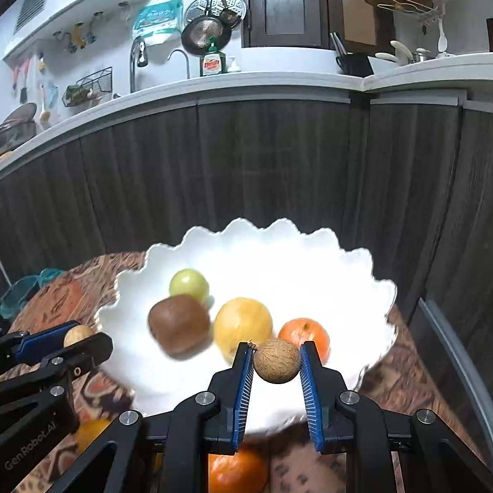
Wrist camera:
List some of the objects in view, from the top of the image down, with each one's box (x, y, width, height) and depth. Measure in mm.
white scalloped bowl: [95, 219, 302, 216], 321 mm
green lime: [169, 269, 40, 34], 267 mm
brown kiwi: [148, 294, 62, 61], 220 mm
yellow round fruit: [213, 297, 59, 67], 209 mm
brown kiwi: [253, 338, 48, 46], 107 mm

